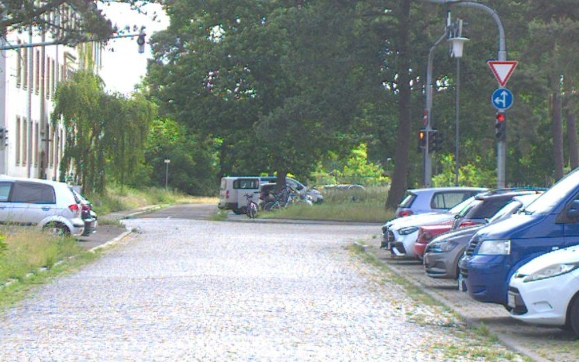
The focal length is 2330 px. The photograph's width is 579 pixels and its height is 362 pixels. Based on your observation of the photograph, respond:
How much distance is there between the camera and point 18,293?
31936mm

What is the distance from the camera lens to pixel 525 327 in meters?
27.3

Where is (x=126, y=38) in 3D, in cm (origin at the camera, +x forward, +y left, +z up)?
(6814, 478, 414)

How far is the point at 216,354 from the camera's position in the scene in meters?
20.7

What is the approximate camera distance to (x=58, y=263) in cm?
3960

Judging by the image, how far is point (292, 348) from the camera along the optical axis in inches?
875

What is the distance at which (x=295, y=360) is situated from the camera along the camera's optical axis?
2033cm

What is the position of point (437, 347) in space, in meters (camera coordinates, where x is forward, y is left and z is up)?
(23.41, -1.48, -1.66)

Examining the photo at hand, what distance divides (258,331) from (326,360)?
403cm

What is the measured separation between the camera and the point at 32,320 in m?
26.9

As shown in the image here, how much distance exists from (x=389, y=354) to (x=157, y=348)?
7.28 ft

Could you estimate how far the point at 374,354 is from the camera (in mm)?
21934

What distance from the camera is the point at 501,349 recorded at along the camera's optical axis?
937 inches

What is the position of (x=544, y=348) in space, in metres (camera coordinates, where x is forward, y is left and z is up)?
(23.76, -2.60, -1.70)
